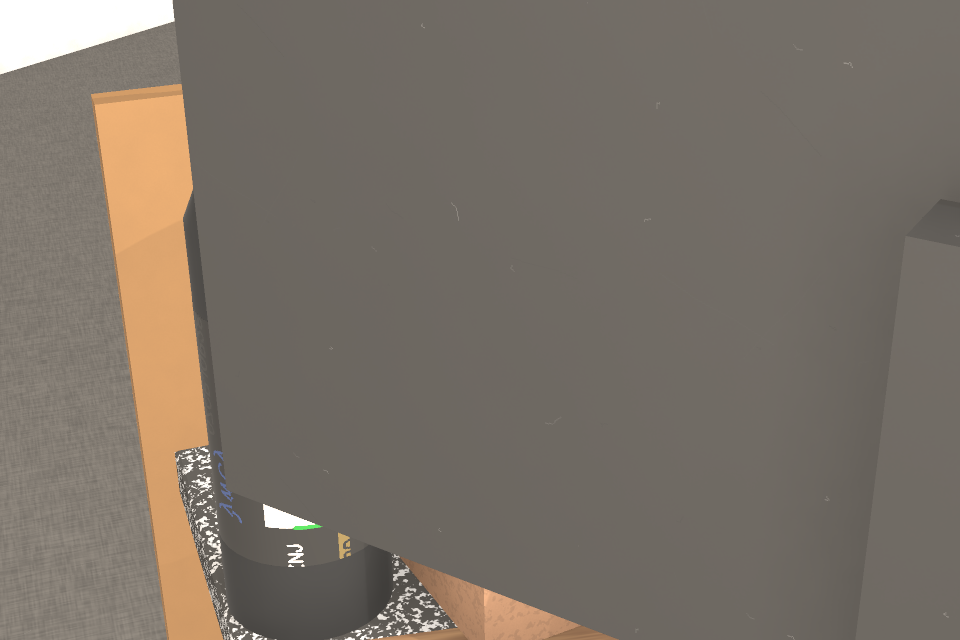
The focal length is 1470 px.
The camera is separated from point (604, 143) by 0.39 meters.
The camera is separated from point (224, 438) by 0.52 meters.
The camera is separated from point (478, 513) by 0.47 meters.
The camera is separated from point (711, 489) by 0.41 meters.
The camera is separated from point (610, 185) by 0.39 meters.
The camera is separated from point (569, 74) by 0.38 meters.
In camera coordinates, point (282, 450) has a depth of 0.51 meters.
